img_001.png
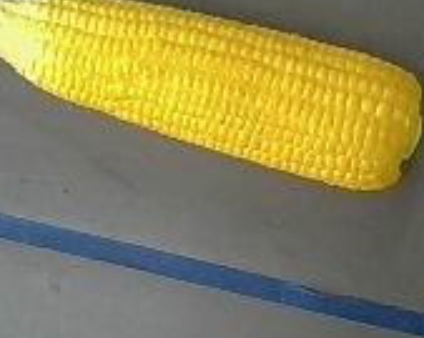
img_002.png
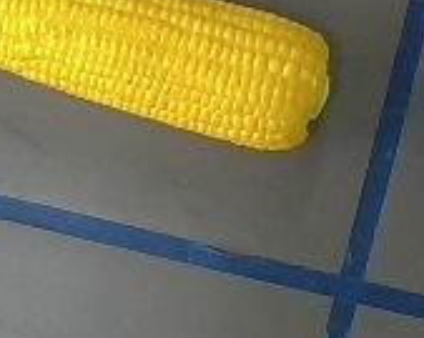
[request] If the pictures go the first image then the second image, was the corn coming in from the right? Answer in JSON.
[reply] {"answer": "yes"}
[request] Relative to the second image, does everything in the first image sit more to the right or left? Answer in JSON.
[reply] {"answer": "right"}
